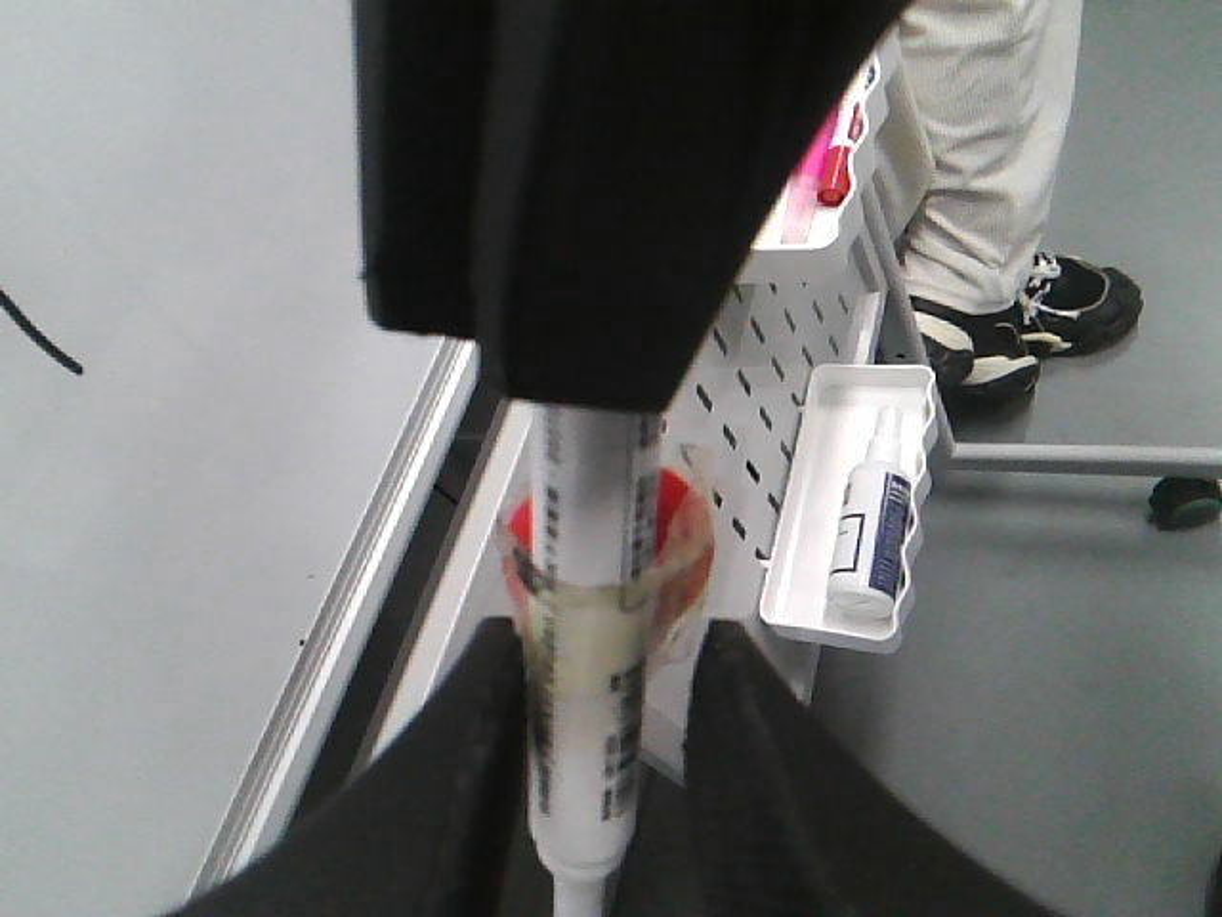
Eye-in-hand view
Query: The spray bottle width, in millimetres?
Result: 40 millimetres
